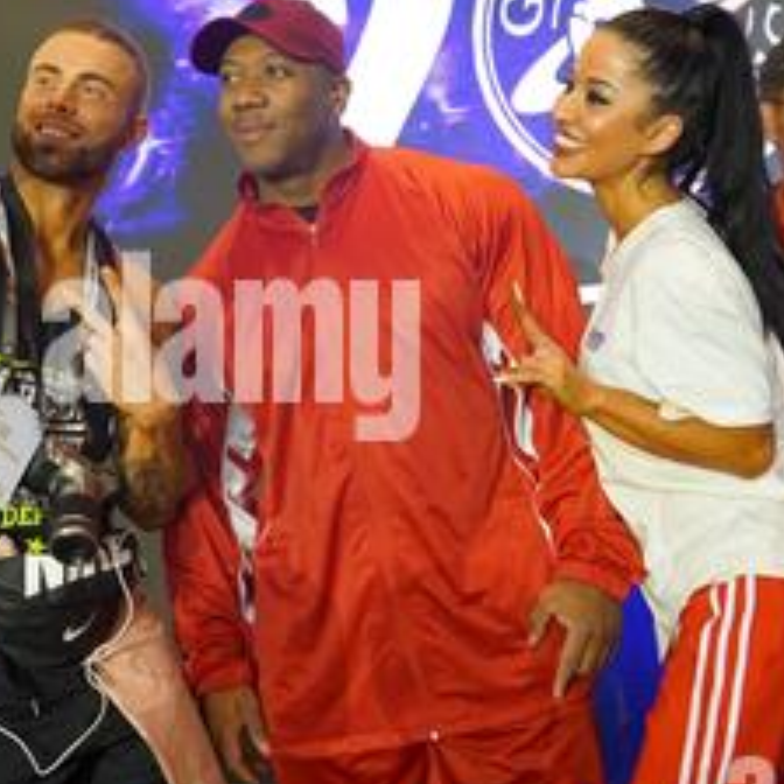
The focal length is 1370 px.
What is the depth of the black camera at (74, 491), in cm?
168.9
